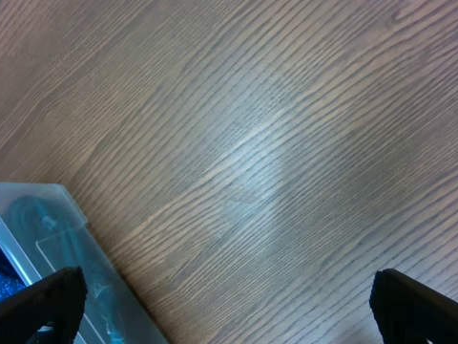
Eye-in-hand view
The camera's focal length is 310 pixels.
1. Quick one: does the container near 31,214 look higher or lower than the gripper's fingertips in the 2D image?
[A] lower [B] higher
B
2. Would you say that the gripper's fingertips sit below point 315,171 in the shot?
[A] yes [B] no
A
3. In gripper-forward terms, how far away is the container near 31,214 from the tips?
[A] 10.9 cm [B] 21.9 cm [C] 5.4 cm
B
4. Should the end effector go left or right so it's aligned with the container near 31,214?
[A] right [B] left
B
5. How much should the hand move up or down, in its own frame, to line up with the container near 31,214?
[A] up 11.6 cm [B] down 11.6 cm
B
